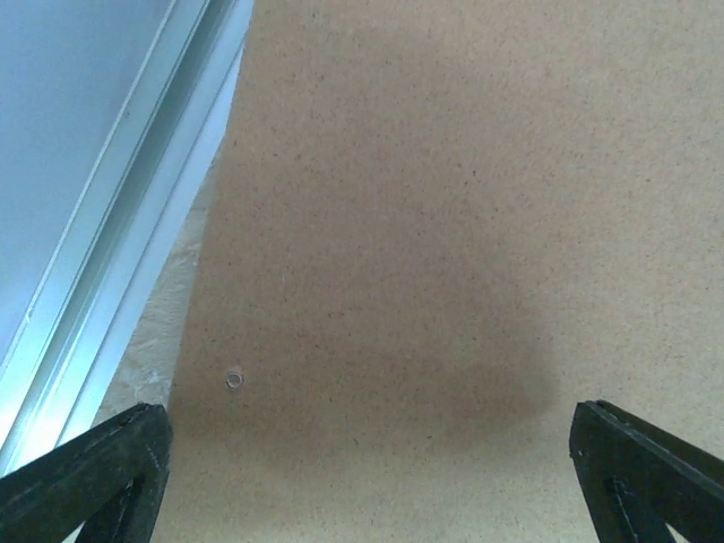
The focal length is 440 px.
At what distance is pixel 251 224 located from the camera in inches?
4.08

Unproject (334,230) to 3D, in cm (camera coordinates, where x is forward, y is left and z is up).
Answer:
(10.5, 0.7, 1.0)

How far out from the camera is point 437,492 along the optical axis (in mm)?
104

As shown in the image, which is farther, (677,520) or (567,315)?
(567,315)

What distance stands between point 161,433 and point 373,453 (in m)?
0.047

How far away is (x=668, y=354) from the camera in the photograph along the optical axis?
108mm

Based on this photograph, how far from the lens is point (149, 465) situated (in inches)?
3.45

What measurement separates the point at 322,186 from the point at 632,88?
0.081 meters

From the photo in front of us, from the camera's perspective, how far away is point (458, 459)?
0.343 feet

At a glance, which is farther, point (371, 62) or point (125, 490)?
point (371, 62)

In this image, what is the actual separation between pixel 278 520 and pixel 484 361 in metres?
0.061

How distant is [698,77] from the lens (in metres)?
0.110

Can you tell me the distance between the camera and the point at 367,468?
0.104 metres

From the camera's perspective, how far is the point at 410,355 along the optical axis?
0.344 ft

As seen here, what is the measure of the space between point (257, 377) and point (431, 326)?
1.68 inches

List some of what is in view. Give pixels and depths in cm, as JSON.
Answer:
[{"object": "backing board", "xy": [430, 225], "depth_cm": 10.6}, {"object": "small eyelet", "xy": [235, 379], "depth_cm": 10.3}]

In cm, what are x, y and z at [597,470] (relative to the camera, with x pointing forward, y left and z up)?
(8.5, -4.5, -3.8)
